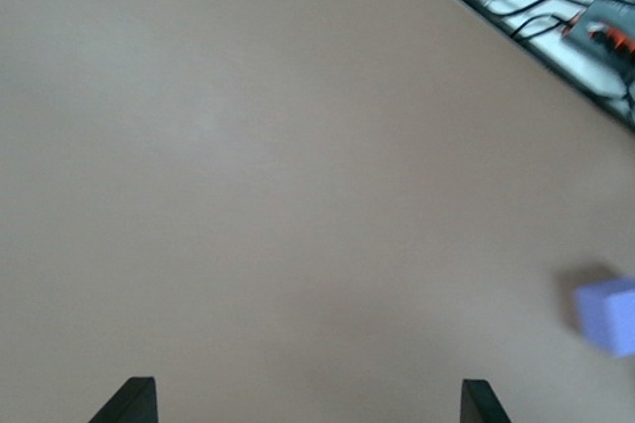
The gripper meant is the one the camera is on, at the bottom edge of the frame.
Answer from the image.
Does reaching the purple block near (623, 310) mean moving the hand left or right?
Right
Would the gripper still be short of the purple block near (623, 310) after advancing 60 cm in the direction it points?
No
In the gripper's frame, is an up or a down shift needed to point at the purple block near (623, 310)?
Down
